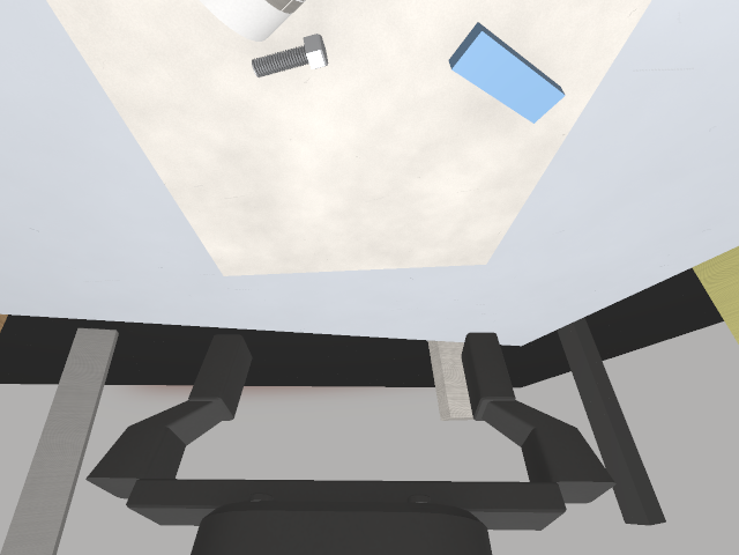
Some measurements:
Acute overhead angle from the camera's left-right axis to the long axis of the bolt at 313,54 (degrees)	12 degrees
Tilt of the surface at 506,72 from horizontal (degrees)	0 degrees
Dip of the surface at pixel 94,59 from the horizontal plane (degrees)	0 degrees
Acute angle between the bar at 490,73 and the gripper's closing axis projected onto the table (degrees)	34 degrees
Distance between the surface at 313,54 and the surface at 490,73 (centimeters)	8.6 cm
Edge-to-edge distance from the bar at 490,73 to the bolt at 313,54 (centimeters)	5.9 cm
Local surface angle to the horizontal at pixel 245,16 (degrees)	24 degrees
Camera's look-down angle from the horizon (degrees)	29 degrees
